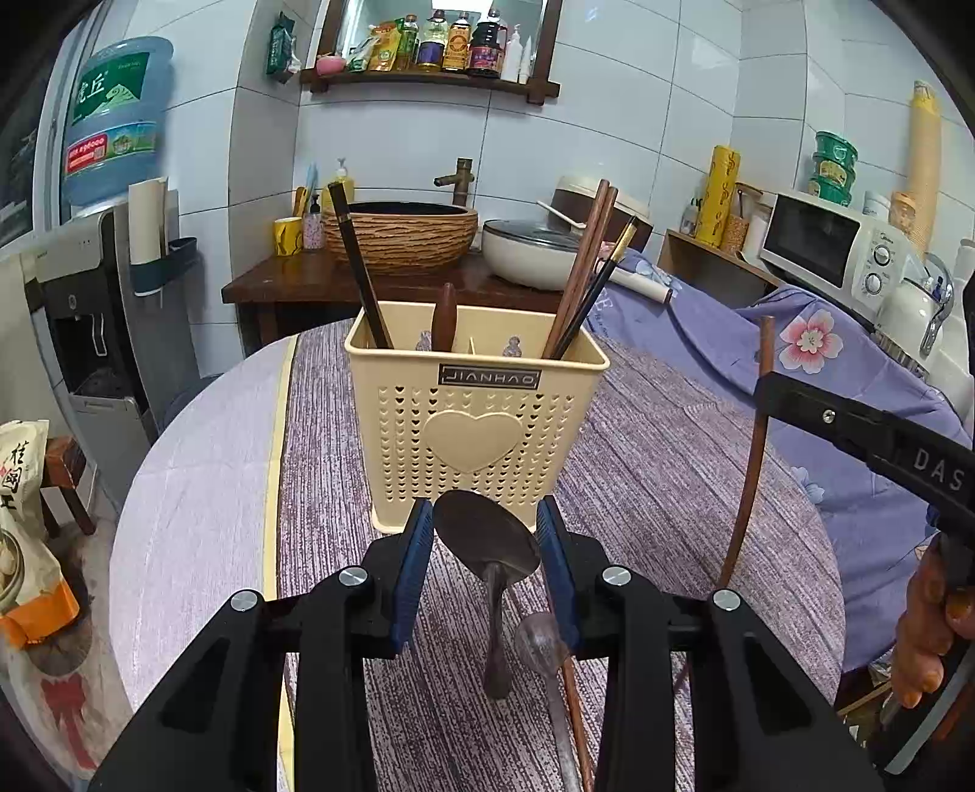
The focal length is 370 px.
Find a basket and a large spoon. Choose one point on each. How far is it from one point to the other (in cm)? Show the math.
Basket: pixel (485, 421), depth ≈ 21.0 cm
Large spoon: pixel (489, 540), depth ≈ 12.4 cm
Offset in the image plane ≈ 3.8 cm
Depth offset = 21.0 − 12.4 = 8.6 cm
Straight-line distance = √(offset in the image plane² + depth offset²) = √(3.8² + 8.6²) = 9.4 cm
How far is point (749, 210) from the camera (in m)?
0.847
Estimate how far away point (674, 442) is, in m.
0.410
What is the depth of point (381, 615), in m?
0.070
